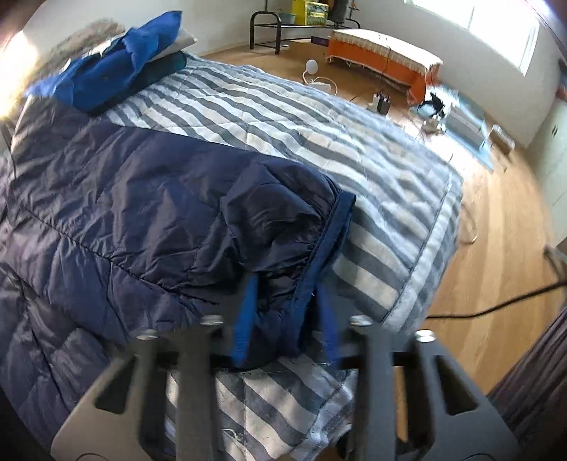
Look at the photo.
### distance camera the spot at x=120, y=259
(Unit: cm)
12 cm

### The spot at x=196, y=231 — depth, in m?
0.13 m

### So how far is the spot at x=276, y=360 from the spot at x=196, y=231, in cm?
9 cm

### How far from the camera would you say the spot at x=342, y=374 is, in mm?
101 mm

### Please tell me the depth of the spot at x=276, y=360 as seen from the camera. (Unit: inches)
4 in

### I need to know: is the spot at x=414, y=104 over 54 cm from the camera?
Yep

